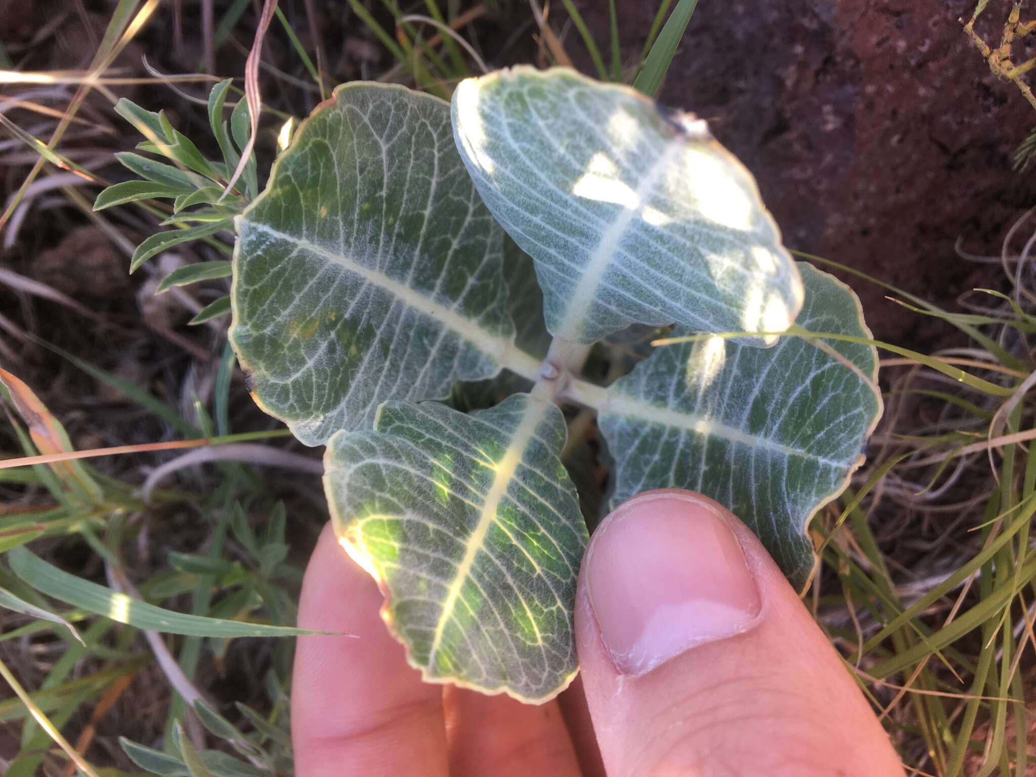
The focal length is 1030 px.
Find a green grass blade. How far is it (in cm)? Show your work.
Pixel: (130, 605)
Edges: (11, 568), (314, 632)
Size in pixels = √((314 - 11)² + (632 - 568)²) = 310 px
Real size ≈ 3.2 cm
Depth = focal length · real size / size in pixels = 1030 · 3.2 / 310 = 10.6 cm
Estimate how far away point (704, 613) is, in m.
0.100
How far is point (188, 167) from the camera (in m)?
0.099
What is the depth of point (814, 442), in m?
0.094
